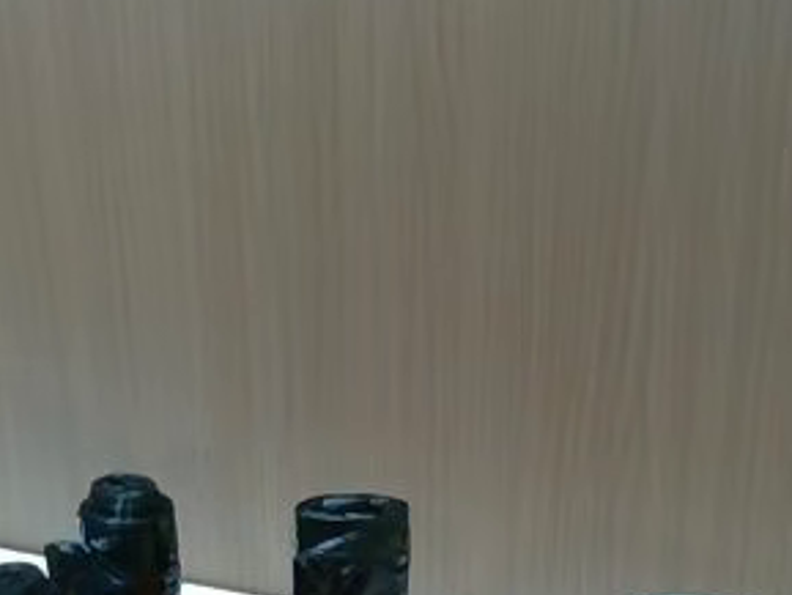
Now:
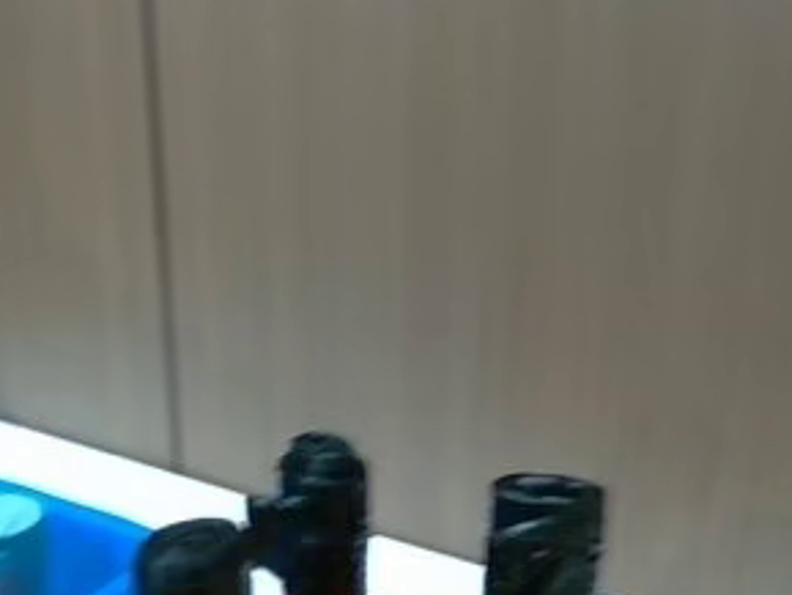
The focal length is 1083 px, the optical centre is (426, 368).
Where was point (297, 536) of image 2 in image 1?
[104, 578]
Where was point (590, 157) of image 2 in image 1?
[377, 192]
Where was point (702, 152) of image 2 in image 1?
[481, 181]
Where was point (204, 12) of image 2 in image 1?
out of view
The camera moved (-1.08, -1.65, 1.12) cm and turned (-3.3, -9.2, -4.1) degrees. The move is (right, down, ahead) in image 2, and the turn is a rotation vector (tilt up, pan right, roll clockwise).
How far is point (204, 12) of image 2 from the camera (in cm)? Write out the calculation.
Match in image 1: out of view, so can't triangulate
Estimated depth ~ 65.7 cm
